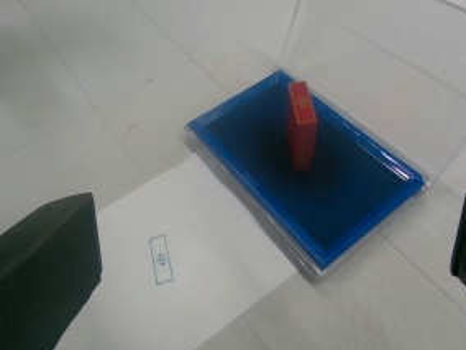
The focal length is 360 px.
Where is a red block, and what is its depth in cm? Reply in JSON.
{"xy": [301, 127], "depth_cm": 18.4}
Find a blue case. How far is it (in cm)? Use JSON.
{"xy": [355, 201], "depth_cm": 20.3}
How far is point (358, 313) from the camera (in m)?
0.18
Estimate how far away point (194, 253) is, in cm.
21.1
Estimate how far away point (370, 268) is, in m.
0.20
